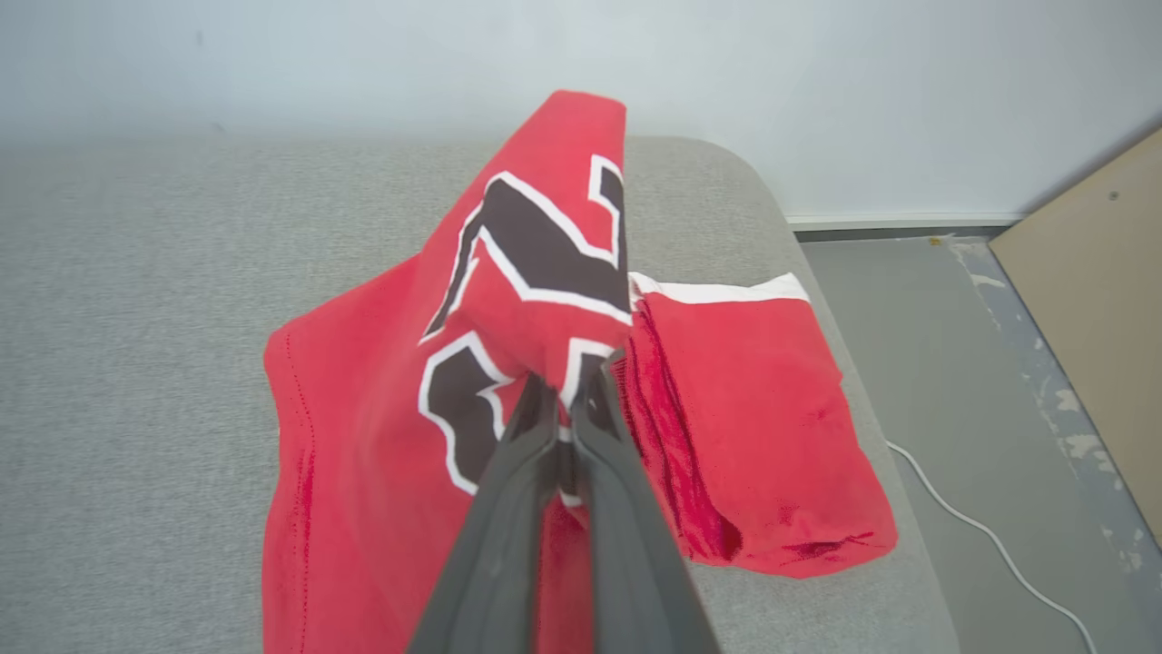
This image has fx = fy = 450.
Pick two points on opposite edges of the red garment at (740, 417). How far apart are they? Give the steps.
Real size: about 16.2 cm
Edge pixels: (691, 284), (800, 577)
Apparent size = sqrt((800 - 691)^2 + (577 - 284)^2) = 313 px
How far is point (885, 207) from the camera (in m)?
0.72
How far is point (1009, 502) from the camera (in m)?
0.66
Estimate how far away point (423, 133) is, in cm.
46.9
